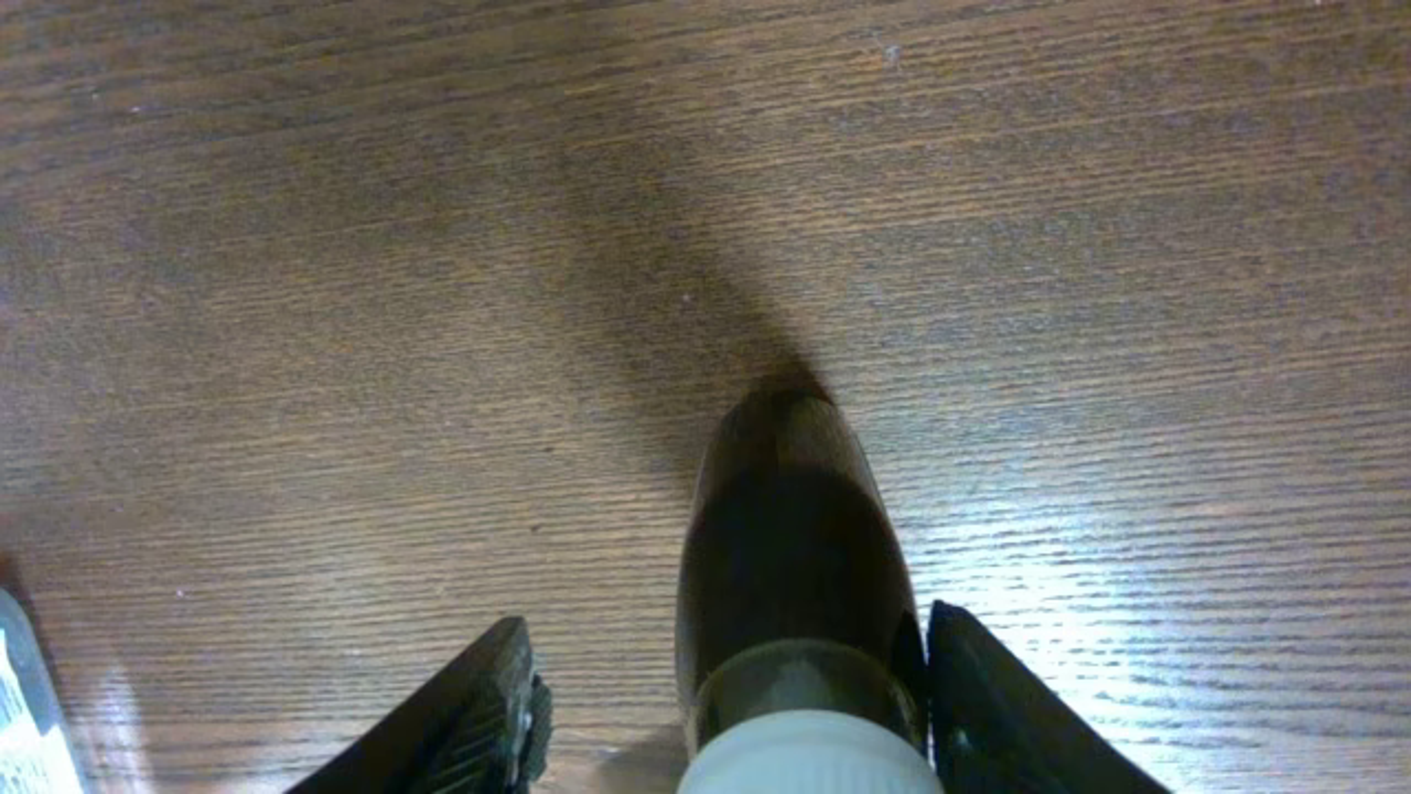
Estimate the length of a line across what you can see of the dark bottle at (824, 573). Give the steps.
Physical size ≈ 3.0 cm
Endpoints: (682, 573), (907, 573)
Apparent size = 907 - 682 = 225 px
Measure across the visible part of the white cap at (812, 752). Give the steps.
Physical size ≈ 2.1 cm
Endpoints: (704, 752), (916, 752)
Apparent size = 916 - 704 = 212 px
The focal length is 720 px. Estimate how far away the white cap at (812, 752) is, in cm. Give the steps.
Depth = focal length * physical size / apparent size = 720 * 2.1 / 212 = 7.1 cm
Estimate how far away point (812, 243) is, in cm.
14.8
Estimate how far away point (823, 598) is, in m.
0.08
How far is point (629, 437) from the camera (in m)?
0.16
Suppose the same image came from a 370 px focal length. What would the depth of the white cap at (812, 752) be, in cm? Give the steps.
Depth = focal length * physical size / apparent size = 370 * 2.1 / 212 = 3.7 cm
